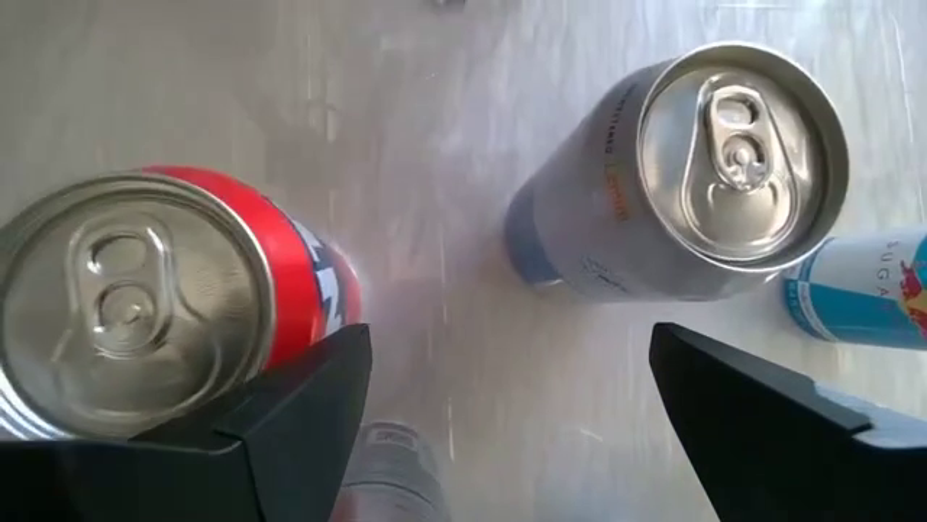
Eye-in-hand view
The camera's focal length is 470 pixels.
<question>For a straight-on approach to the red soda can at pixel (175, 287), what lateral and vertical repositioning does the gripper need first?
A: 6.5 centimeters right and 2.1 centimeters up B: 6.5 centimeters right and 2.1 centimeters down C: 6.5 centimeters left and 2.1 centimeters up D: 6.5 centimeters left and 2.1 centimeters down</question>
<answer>C</answer>
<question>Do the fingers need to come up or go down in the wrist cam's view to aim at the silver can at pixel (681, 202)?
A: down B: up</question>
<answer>B</answer>
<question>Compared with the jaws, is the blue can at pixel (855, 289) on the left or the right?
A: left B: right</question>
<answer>B</answer>
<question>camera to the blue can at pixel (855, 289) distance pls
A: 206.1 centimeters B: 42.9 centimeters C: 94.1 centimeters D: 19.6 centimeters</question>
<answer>D</answer>
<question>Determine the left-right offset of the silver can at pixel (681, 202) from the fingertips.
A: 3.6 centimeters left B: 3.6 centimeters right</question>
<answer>B</answer>
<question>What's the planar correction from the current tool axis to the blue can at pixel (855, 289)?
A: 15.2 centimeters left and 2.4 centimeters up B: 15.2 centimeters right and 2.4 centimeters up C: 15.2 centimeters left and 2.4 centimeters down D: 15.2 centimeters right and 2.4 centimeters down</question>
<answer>D</answer>
